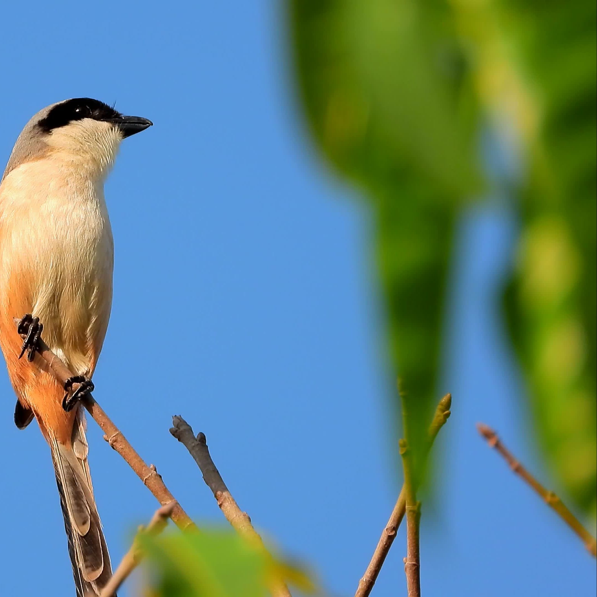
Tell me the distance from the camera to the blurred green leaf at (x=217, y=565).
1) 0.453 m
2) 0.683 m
1
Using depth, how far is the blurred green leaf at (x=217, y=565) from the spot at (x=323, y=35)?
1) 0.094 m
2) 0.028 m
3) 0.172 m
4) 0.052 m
3
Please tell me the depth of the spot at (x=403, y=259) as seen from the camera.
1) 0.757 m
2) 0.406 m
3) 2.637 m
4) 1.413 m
2
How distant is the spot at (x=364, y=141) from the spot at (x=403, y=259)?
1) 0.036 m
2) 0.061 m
1
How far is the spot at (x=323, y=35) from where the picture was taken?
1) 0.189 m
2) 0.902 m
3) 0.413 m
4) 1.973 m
3
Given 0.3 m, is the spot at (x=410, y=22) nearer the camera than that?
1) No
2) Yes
1
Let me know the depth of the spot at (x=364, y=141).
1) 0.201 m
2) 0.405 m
2
